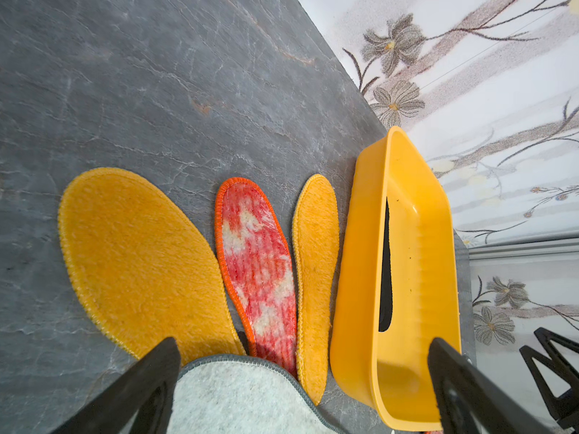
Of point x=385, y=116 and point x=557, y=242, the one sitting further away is point x=557, y=242.
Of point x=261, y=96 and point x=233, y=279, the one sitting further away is point x=261, y=96.
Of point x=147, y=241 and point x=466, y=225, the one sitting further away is point x=466, y=225.
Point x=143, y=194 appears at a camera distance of 17.9 centimeters.
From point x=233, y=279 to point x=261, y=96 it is 19.0 centimeters.
